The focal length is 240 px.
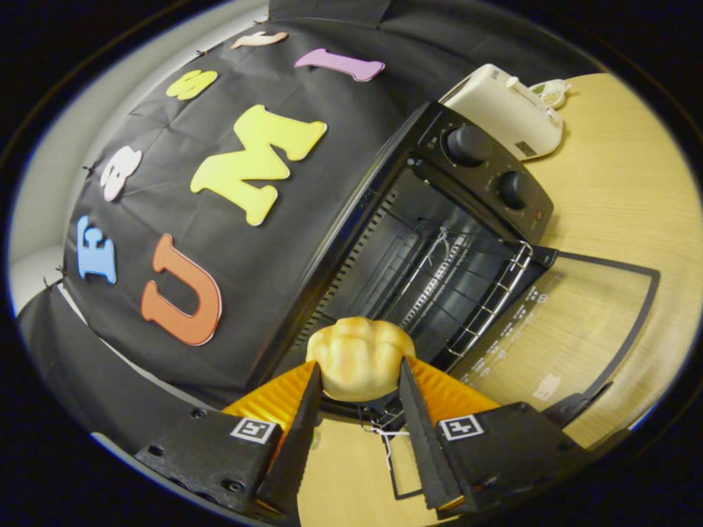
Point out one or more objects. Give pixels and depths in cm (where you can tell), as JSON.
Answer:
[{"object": "pale golden bread roll", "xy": [360, 356], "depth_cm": 12.9}, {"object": "white appliance", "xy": [508, 110]}, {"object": "black cloth wall", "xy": [179, 219], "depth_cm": 57.2}, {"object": "black toaster oven", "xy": [471, 183], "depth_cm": 15.5}, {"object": "wooden table", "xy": [625, 190]}, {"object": "wire rack", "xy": [464, 293]}]

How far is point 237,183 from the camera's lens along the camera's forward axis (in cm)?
55.9

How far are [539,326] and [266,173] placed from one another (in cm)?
64.3

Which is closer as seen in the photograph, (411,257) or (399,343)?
(399,343)

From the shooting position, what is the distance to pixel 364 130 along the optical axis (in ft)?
1.715

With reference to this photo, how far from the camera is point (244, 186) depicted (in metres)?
0.558

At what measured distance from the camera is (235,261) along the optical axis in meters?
0.569

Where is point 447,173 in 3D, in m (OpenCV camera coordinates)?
(0.069, -0.076, 0.155)

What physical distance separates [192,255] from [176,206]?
0.198 metres

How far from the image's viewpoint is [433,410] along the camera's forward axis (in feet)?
0.244

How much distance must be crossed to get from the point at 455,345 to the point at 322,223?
1.412 feet

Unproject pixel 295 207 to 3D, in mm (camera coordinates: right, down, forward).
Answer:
(-135, -155, 553)

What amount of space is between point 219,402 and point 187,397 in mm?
121

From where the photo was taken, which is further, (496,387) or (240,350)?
(240,350)

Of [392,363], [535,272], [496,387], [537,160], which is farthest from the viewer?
[537,160]

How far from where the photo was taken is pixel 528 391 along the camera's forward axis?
0.126 meters

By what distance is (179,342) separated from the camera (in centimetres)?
58.3

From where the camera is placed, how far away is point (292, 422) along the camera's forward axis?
2.78 inches
